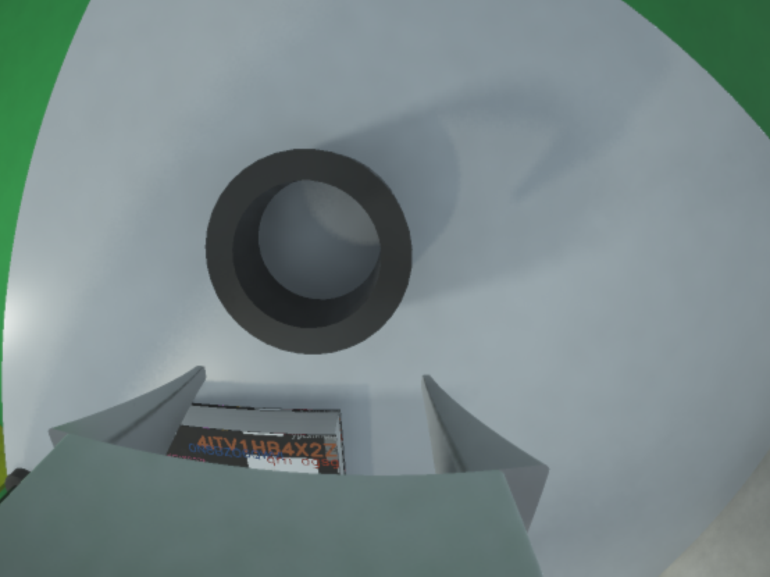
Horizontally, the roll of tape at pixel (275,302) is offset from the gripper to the left.
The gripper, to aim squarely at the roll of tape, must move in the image up.
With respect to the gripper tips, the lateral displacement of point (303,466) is 18 millimeters left.
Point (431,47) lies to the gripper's right.
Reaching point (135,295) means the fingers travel 141 millimeters left, 0 millimeters up and 98 millimeters forward.
